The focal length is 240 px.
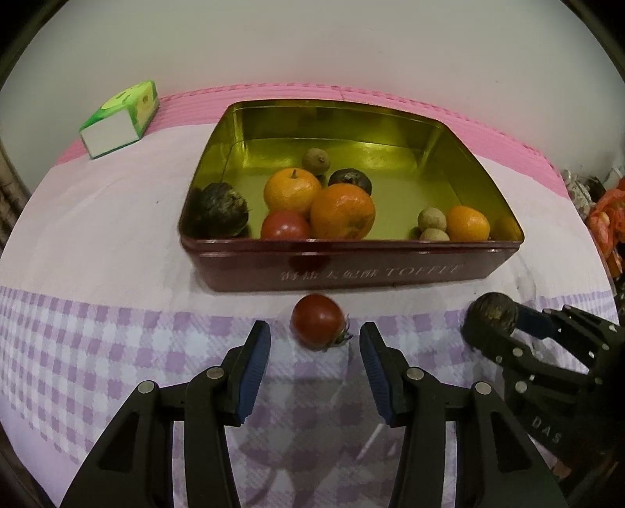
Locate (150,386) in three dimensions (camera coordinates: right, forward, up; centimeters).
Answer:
(-5.7, 6.2, -4.3)

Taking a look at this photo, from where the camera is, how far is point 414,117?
21.0 cm

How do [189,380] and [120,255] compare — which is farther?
[120,255]

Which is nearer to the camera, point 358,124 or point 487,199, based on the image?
point 487,199

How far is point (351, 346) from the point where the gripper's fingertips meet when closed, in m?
0.027

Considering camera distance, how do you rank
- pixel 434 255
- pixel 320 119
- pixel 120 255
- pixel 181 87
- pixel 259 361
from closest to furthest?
pixel 259 361
pixel 434 255
pixel 120 255
pixel 320 119
pixel 181 87

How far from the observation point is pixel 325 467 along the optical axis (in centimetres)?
9.6

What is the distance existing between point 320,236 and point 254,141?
6.17 inches

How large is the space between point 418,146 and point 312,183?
6.97 inches

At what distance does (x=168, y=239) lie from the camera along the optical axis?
16.1cm

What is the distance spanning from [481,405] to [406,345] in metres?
0.083

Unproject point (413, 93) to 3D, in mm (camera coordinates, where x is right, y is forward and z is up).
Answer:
(194, 345, 327)

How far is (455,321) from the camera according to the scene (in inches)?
5.76

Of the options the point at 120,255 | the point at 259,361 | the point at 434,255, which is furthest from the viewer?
the point at 120,255

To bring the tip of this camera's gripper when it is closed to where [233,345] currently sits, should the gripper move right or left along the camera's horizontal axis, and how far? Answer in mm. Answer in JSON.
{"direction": "left", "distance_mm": 45}

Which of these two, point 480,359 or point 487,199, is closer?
point 480,359

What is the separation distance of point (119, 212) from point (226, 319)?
16.1cm

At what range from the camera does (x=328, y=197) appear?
0.141 meters

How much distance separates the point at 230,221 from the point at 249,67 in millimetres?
363

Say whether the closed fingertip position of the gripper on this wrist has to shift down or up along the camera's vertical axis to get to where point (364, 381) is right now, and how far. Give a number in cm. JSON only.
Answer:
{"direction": "down", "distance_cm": 3.3}

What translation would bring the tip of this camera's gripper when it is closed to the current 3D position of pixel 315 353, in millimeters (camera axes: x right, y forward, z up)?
(2, 0, -16)

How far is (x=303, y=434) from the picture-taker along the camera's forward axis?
0.349 feet

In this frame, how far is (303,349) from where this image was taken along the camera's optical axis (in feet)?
0.431

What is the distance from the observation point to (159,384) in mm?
108

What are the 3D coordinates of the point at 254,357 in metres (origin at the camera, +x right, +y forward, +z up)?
(-0.023, 0.091, -0.038)

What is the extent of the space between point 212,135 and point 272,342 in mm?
153

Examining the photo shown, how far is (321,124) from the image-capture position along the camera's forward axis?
22.4 cm
